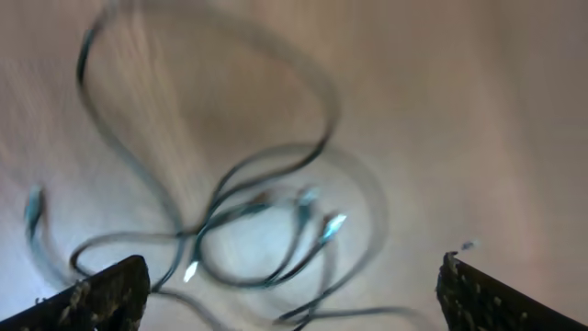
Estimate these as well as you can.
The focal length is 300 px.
Check: the small bright plug near [333, 225] lies to the left of the end effector? Yes or no?
no
what depth is the small bright plug near [333, 225] at
(in centimetres) Reply in plain English.
The camera is 34.5 cm from the small bright plug near [333, 225].
